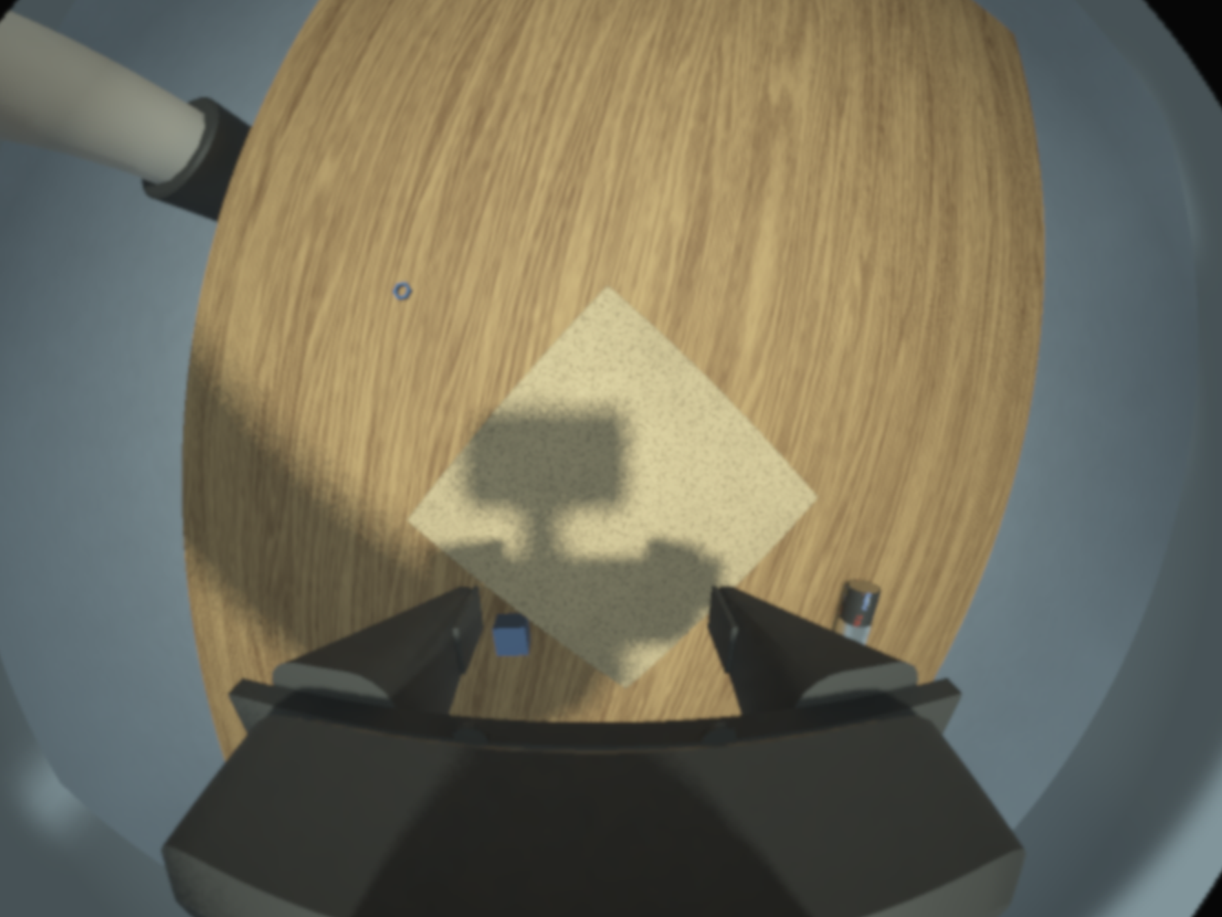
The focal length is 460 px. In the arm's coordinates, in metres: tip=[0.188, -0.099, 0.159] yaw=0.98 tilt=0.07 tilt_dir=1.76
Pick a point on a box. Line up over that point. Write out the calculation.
Box: at (612, 494)
Going straight down, the gripper lands at: (584, 504)
Offset right in the image: about 0.012 m
Offset up in the image: about 0.005 m
Image right, in the arm's axes = (cos(yaw), sin(yaw)) = (cos(0.98), sin(0.98)) = (0.557, 0.830)
Image up, in the arm's axes = (-sin(yaw), cos(yaw)) = (-0.830, 0.557)
Move = offset right * image right + offset up * image up = 0.012 * (0.557, 0.830) + 0.005 * (-0.830, 0.557) = (0.003, 0.013) m
Target = tip + move = (0.188, -0.099) + (0.003, 0.013) = (0.191, -0.086) m
Length of the move = sqrt(0.003^2 + 0.013^2) = 0.013 m
Already lined up (within 0.02 m)? 0.013 < 0.02, so yes
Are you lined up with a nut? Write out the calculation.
Nut: at (399, 287)
Going straight down, the gripper lands at: (584, 504)
Offset right in the image: about -0.105 m
Offset up in the image: about 0.116 m
Image right, in the arm's axes = (cos(yaw), sin(yaw)) = (cos(0.98), sin(0.98)) = (0.557, 0.830)
Image up, in the arm's axes = (-sin(yaw), cos(yaw)) = (-0.830, 0.557)
Move = offset right * image right + offset up * image up = -0.105 * (0.557, 0.830) + 0.116 * (-0.830, 0.557) = (-0.155, -0.023) m
Target = tip + move = (0.188, -0.099) + (-0.155, -0.023) = (0.033, -0.122) m
Length of the move = sqrt((-0.155)^2 + (-0.023)^2) = 0.157 m
Lined up (within 0.02 m)? 0.157 >= 0.02, so no
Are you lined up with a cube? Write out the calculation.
Cube: at (512, 634)
Going straight down, the gripper lands at: (584, 504)
Offset right in the image: about -0.044 m
Offset up in the image: about -0.089 m
Image right, in the arm's axes = (cos(yaw), sin(yaw)) = (cos(0.98), sin(0.98)) = (0.557, 0.830)
Image up, in the arm's axes = (-sin(yaw), cos(yaw)) = (-0.830, 0.557)
Move = offset right * image right + offset up * image up = -0.044 * (0.557, 0.830) + (-0.089) * (-0.830, 0.557) = (0.049, -0.086) m
Target = tip + move = (0.188, -0.099) + (0.049, -0.086) = (0.237, -0.185) m
Length of the move = sqrt(0.049^2 + (-0.086)^2) = 0.099 m
Lined up (within 0.02 m)? 0.099 >= 0.02, so no
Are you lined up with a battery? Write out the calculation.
Battery: at (857, 609)
Going straight down, the gripper lands at: (584, 504)
Offset right in the image: about 0.184 m
Offset up in the image: about -0.085 m
Image right, in the arm's axes = (cos(yaw), sin(yaw)) = (cos(0.98), sin(0.98)) = (0.557, 0.830)
Image up, in the arm's axes = (-sin(yaw), cos(yaw)) = (-0.830, 0.557)
Move = offset right * image right + offset up * image up = 0.184 * (0.557, 0.830) + (-0.085) * (-0.830, 0.557) = (0.173, 0.105) m
Target = tip + move = (0.188, -0.099) + (0.173, 0.105) = (0.361, 0.006) m
Length of the move = sqrt(0.173^2 + 0.105^2) = 0.202 m
Lined up (within 0.02 m)? 0.202 >= 0.02, so no
